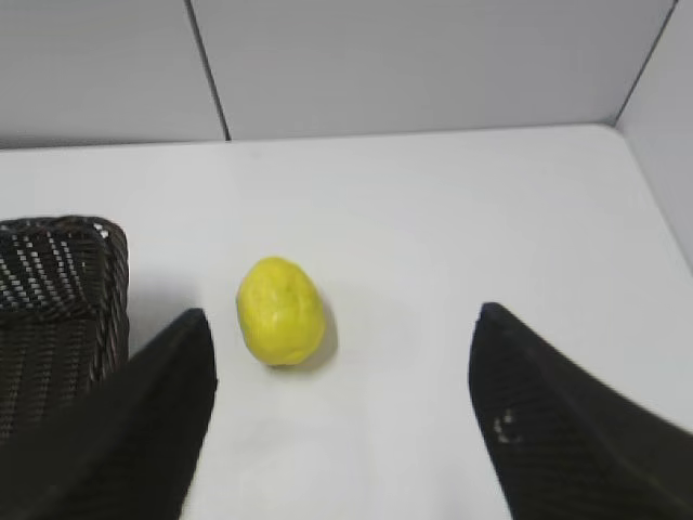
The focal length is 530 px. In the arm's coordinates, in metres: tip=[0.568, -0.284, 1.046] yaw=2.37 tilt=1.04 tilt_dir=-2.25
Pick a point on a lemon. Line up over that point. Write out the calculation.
Lemon: pixel (282, 310)
Where the gripper would land: (402, 515)
Gap right in the picture ≈ -0.068 m
Gap up in the picture ≈ 0.118 m
Picture right, in the arm's axes = (cos(yaw), sin(yaw)) = (cos(2.37), sin(2.37)) = (-0.717, 0.697)
Picture up, in the arm's axes = (-sin(yaw), cos(yaw)) = (-0.697, -0.717)
Move = gap right × picture right + gap up × picture up = -0.068 × (-0.717, 0.697) + 0.118 × (-0.697, -0.717) = (-0.033, -0.132) m
Goal = tip + move = (0.568, -0.284) + (-0.033, -0.132) = (0.535, -0.416) m
Length of the move = √((-0.033)² + (-0.132)²) = 0.136 m
Lined up before the move (within 0.02 m)? 0.136 ≥ 0.02, so no
